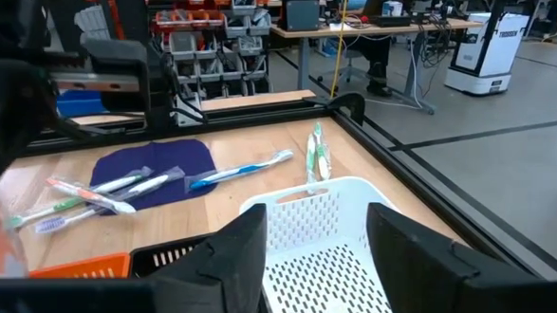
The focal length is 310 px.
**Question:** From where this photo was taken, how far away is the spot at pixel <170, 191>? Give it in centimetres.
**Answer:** 46.5 cm

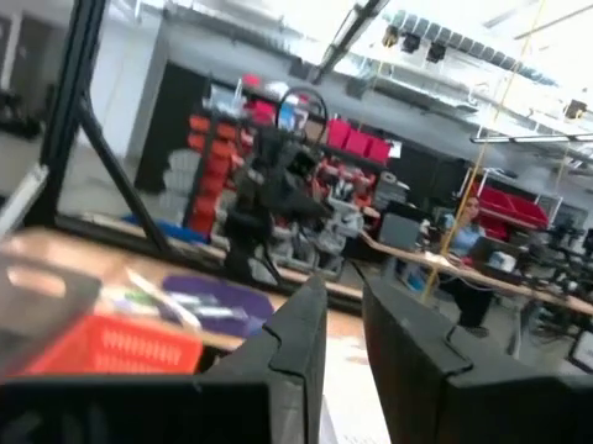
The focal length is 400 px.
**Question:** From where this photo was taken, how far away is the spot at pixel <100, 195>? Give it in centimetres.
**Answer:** 418.6 cm

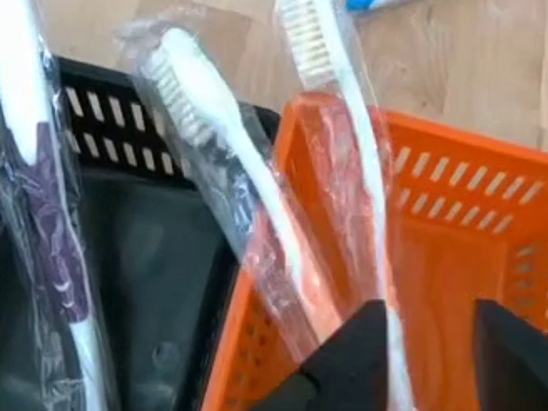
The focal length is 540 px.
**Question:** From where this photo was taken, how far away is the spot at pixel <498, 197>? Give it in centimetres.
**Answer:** 18.9 cm

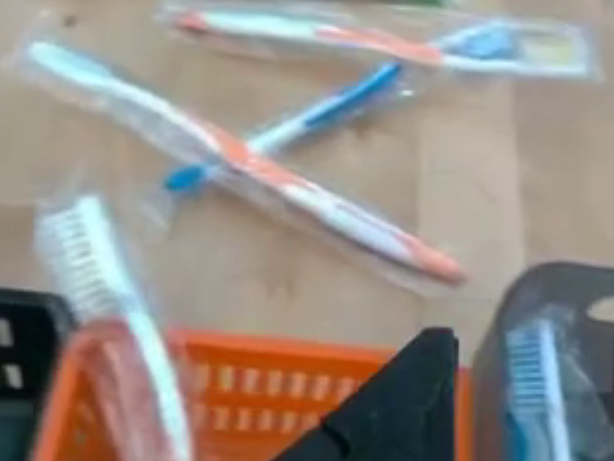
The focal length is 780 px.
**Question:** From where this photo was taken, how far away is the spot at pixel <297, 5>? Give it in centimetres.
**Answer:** 37.1 cm

